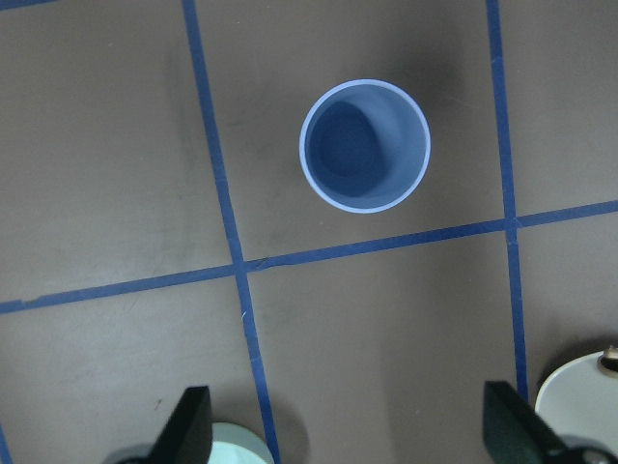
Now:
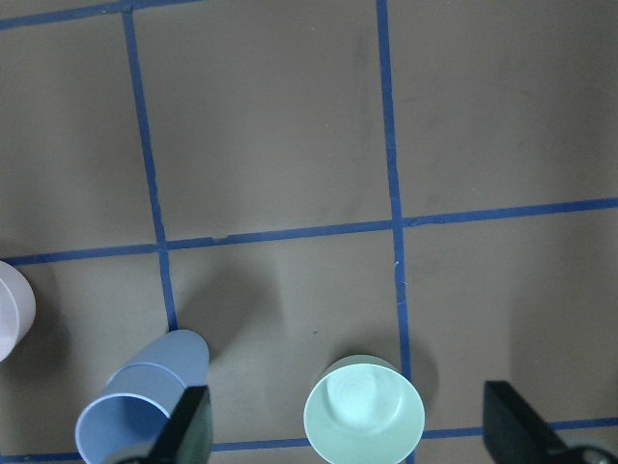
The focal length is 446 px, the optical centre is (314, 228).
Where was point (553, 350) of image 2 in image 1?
[434, 397]
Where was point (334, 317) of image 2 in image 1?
[178, 383]
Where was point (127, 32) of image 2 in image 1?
out of view
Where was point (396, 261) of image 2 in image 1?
[243, 312]
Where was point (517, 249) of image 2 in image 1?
[380, 288]
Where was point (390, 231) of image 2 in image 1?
[233, 278]
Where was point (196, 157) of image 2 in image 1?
out of view
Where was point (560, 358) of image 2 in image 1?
[443, 405]
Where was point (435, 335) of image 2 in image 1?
[299, 393]
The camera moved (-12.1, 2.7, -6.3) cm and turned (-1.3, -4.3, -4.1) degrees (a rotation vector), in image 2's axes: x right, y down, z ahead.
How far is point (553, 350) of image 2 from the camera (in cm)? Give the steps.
In image 1: (434, 397)
Lens distortion: small
Corrected for the turn = (434, 397) rotated by (1.3, 4.3, 4.1) degrees = (457, 399)
Parallax in x = 457 - 553 = -96 px
Pixels from centre = 457 - 314 = 143 px
Depth = (focal length * move right - pixels from centre * move ahead) / parallax = (446 * (-12.1) - 143 * (-6.3)) / (-96) = (-5396.6 - (-900.9)) / (-96) = -4495.7 / (-96) = 46.8 cm
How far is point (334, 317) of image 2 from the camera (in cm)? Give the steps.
In image 1: (178, 383)
Lens distortion: small
Corrected for the turn = (178, 383) rotated by (1.3, 4.3, 4.1) degrees = (205, 360)
Parallax in x = 205 - 334 = -129 px
Pixels from centre = 205 - 314 = -109 px
Depth = (focal length * move right - pixels from centre * move ahead) / parallax = (446 * (-12.1) - (-109) * (-6.3)) / (-129) = (-5396.6 - 686.7) / (-129) = -6083.3 / (-129) = 47.2 cm
